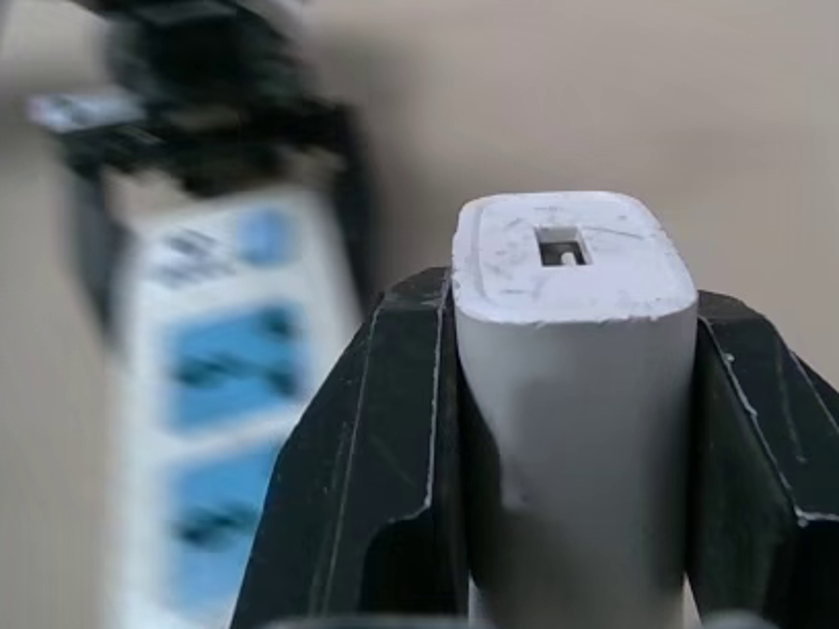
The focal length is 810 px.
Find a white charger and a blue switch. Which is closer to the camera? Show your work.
White charger: at (574, 290), depth ~ 7.3 cm
Blue switch: at (264, 229), depth ~ 22.3 cm
Comparison: 7.3 < 22.3
Closer to the camera: white charger
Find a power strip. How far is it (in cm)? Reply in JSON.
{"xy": [237, 307], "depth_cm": 20.5}
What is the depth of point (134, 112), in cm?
23.3
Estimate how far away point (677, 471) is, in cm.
7.5
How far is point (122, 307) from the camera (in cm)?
20.8
